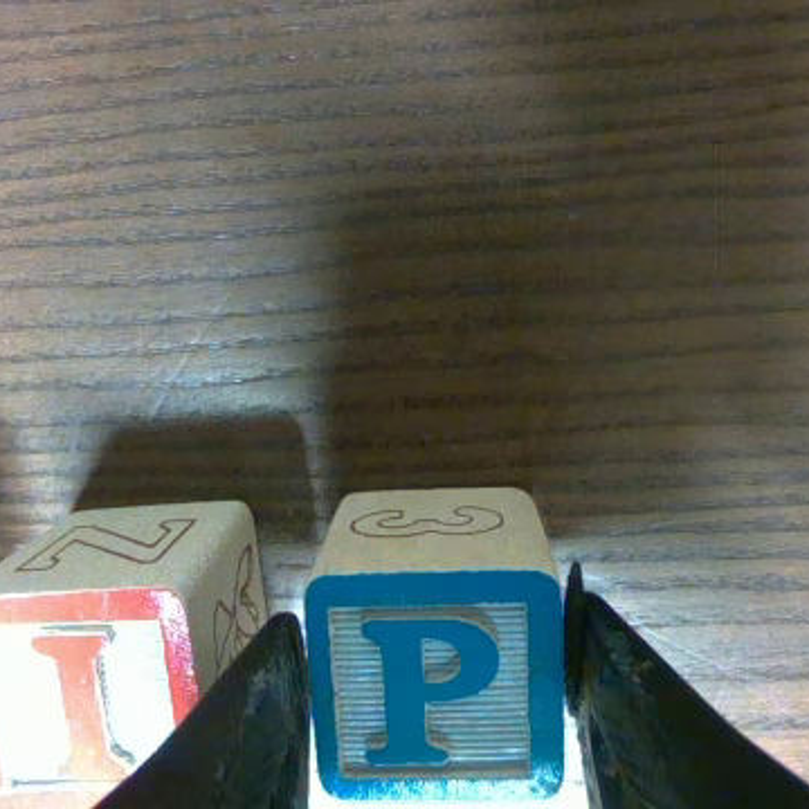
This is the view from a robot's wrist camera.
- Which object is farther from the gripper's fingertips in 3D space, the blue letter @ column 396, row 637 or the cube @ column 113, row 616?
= cube
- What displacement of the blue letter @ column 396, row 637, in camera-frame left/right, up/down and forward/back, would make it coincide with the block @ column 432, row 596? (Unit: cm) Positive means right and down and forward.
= [+0.4, -0.5, +0.0]
